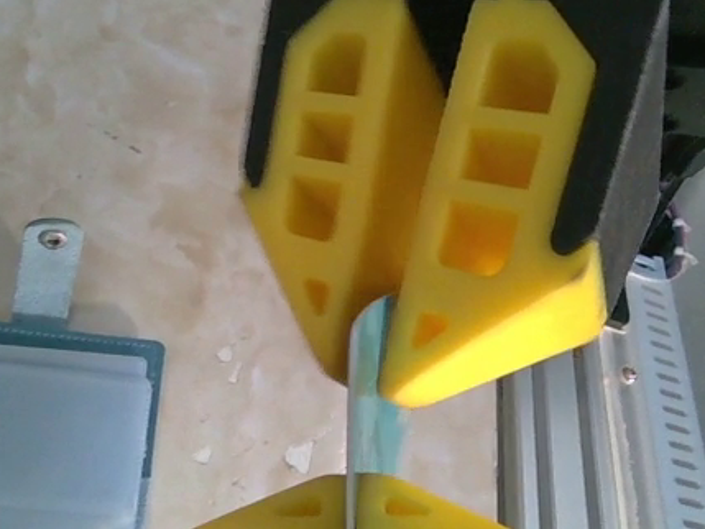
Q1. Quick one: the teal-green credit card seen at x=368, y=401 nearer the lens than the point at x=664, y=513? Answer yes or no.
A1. Yes.

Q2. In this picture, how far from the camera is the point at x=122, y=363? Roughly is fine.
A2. 27 cm.

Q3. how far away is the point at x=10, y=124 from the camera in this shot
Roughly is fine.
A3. 31 cm.

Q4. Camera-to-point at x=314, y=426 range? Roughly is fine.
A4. 29 cm.

